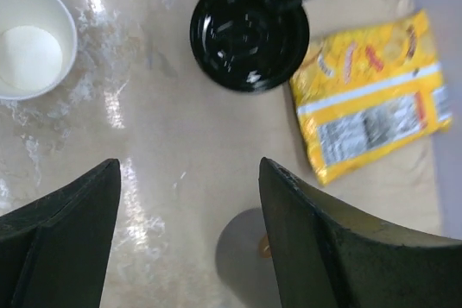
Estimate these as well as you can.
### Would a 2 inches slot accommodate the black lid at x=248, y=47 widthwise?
No.

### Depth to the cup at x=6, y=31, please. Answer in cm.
Approx. 31.4 centimeters.

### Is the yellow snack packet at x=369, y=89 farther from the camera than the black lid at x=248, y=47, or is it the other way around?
The yellow snack packet.

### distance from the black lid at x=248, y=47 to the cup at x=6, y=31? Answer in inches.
Approx. 8.8 inches.

